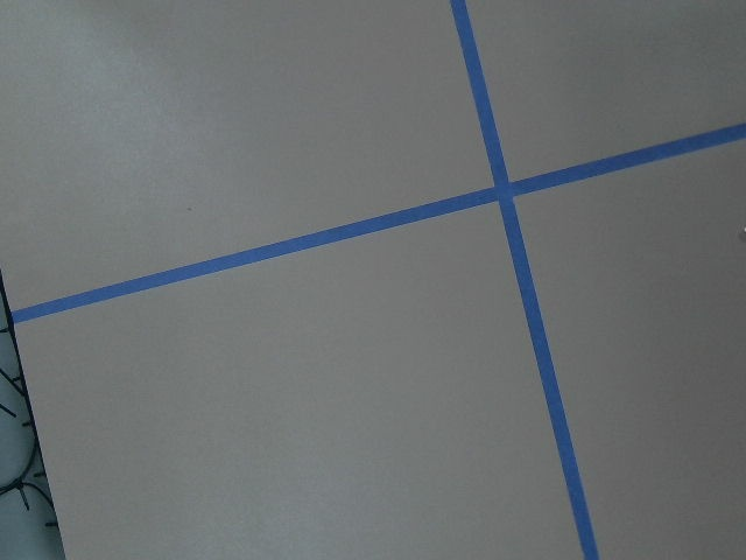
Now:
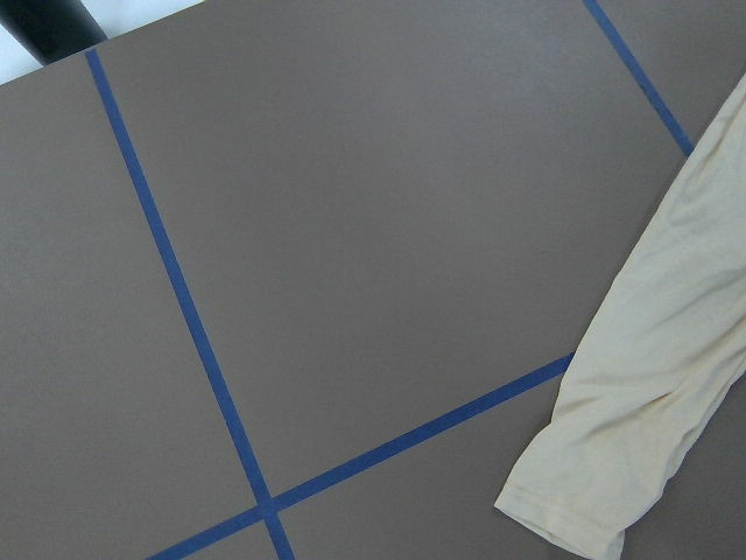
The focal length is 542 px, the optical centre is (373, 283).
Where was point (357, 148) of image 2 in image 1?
out of view
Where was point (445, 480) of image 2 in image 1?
[696, 196]
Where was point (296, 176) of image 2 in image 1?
out of view
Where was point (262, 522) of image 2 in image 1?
[496, 203]
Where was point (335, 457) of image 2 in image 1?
[582, 154]
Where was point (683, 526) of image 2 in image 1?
out of view
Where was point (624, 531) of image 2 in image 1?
out of view
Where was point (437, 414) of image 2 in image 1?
[703, 129]
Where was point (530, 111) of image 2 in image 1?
out of view
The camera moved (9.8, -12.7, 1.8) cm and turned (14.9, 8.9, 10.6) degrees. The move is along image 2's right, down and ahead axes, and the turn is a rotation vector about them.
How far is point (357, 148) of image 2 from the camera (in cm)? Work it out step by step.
Same point in image 1: out of view, so can't triangulate
Estimated depth ≈ 42.5 cm
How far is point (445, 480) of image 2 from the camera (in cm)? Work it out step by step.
Same point in image 1: (696, 196)
Lens distortion: small
Without the rotation = (696, 196) rotated by (-14.9, -8.9, -10.6) degrees = (579, 293)
Shift in y = 293 - 480 = -187 px
Pixels from centre = 293 - 283 = 10 px
Depth = (focal length · move down - pixels from centre · move ahead) / shift = (542 · (-12.7) - 10 · 1.8) / (-187) = (-6883.4 - 18) / (-187) = -6901.4 / (-187) = 36.9 cm
